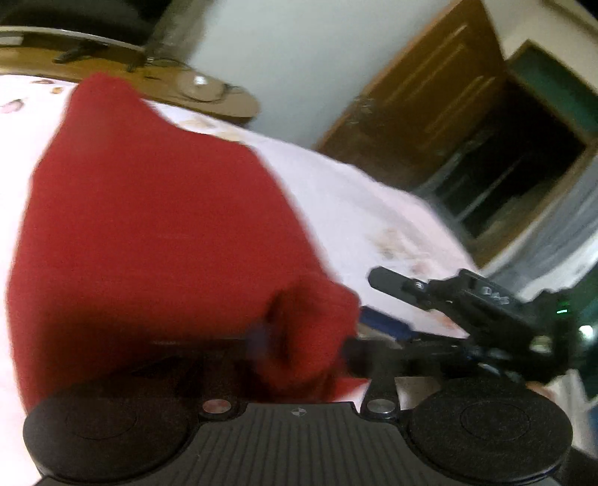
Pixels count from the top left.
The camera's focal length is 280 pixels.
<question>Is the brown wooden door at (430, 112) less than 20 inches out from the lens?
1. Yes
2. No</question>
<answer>2.</answer>
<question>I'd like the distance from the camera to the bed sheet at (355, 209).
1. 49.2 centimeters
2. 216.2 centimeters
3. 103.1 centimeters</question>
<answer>1.</answer>
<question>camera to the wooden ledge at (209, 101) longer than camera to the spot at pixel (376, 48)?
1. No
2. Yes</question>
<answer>1.</answer>
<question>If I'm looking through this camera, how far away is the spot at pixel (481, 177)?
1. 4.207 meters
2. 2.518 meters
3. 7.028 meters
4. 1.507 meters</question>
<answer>2.</answer>
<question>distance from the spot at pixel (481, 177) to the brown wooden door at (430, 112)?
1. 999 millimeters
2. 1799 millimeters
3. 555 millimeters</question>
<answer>2.</answer>
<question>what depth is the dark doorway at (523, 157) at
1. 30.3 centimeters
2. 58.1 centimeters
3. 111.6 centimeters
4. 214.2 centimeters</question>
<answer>4.</answer>
